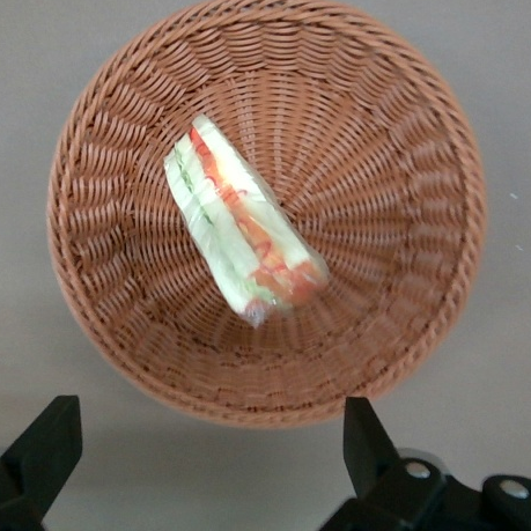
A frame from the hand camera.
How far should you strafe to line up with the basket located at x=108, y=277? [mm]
Looks like 91 mm left.
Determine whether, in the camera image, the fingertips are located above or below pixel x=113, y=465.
In the camera image, the fingertips are above pixel x=113, y=465.
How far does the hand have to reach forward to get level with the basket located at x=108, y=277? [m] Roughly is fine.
It's 0.17 m.
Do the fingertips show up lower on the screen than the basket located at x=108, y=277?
Yes.
